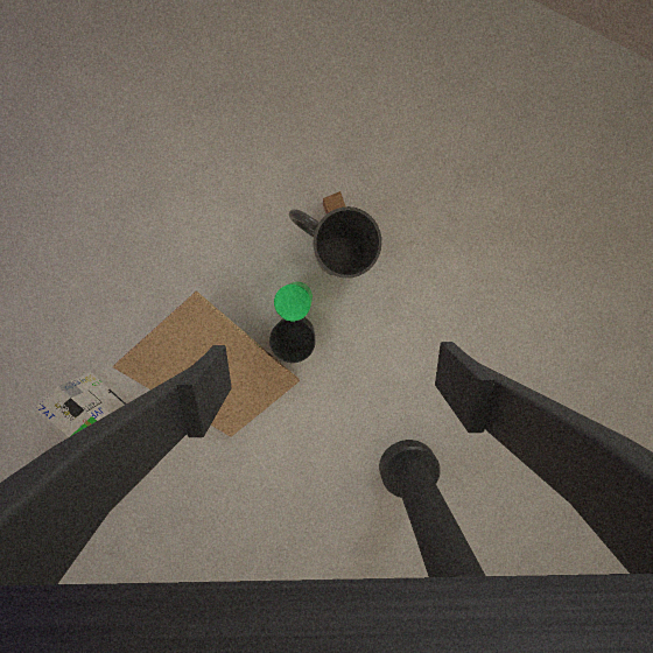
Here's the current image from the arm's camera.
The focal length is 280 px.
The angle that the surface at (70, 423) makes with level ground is 0 deg.
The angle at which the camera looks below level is 79 deg.
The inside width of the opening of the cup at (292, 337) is 55 millimeters.
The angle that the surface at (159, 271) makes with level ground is 0 deg.
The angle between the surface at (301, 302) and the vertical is 90 deg.
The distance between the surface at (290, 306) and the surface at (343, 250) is 122 millimeters.
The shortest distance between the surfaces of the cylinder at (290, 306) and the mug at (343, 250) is 29 millimeters.
